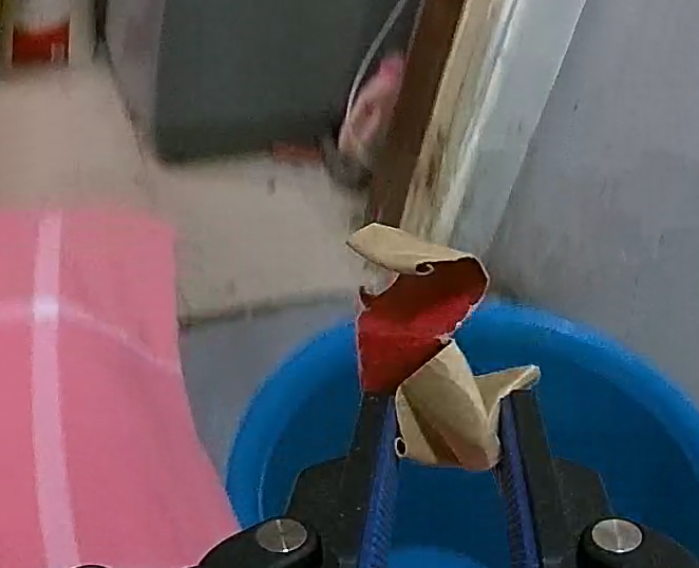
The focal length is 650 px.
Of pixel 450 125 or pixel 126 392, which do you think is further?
pixel 450 125

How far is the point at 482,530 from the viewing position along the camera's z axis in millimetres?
476

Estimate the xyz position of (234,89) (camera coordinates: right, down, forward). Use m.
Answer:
(-0.197, -0.320, 1.036)

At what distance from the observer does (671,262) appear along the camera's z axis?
676 mm

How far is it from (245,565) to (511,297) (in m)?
0.92

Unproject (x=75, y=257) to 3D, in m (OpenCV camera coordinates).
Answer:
(-0.107, -0.009, 0.236)

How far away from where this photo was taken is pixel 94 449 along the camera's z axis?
175 millimetres

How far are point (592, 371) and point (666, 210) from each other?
1.333ft

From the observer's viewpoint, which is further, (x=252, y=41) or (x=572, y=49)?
(x=252, y=41)

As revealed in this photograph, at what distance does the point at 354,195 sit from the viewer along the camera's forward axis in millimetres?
1128

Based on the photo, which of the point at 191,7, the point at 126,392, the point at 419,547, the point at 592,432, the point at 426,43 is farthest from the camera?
the point at 191,7

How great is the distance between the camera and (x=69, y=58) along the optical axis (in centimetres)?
130.3

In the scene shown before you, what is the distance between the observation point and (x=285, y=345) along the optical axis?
0.86 meters

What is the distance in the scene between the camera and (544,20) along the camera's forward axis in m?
0.73

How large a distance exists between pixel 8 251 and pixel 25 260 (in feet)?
0.04

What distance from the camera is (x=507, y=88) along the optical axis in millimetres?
792

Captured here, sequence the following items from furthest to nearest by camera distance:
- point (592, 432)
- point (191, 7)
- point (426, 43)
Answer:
point (191, 7) → point (426, 43) → point (592, 432)

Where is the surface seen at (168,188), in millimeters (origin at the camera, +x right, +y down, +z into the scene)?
(-307, -156, 1053)

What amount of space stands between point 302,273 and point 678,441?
2.296 feet

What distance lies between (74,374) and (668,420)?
0.30m

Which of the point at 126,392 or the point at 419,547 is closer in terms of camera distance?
the point at 126,392

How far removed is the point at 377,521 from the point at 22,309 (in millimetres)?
171

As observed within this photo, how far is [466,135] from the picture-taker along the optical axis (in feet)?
2.73
